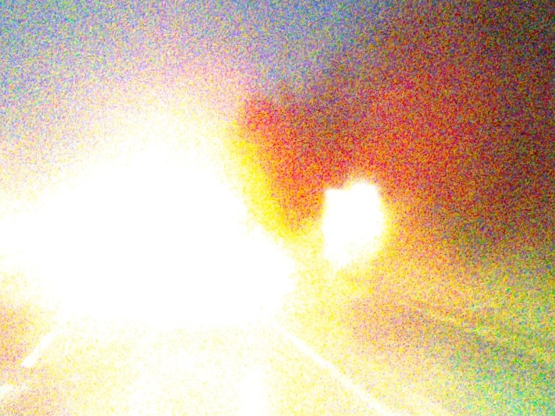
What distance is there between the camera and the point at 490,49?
3380 cm

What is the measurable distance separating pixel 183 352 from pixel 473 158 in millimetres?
22974

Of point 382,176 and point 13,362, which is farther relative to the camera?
point 382,176

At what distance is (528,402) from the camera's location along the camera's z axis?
1060cm

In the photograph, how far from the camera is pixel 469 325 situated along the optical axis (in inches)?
811

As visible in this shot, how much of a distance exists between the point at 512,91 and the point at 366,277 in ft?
30.2

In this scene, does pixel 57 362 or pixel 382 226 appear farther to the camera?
pixel 382 226

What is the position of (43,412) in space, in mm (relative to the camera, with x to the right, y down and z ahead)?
(-1940, 1618, 10347)

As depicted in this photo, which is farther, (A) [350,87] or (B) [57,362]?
(A) [350,87]

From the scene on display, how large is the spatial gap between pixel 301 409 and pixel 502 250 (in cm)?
1864

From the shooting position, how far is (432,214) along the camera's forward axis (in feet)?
129

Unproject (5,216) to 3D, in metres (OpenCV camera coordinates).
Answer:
(-11.60, 0.34, 53.31)

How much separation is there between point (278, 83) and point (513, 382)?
2859 centimetres

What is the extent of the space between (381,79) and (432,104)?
1.78 m

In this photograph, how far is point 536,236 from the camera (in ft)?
92.6

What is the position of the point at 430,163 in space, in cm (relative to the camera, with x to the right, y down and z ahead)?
(482, -134, 4005)

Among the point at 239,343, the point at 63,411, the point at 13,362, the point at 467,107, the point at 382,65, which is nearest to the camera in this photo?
the point at 63,411

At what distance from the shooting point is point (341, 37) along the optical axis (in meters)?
40.1

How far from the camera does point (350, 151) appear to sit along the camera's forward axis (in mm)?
40295

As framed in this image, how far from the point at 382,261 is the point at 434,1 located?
325 inches

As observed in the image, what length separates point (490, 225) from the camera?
1399 inches

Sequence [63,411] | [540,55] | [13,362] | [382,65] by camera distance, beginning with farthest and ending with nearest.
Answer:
[382,65]
[540,55]
[13,362]
[63,411]

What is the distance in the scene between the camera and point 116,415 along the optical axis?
33.4 feet
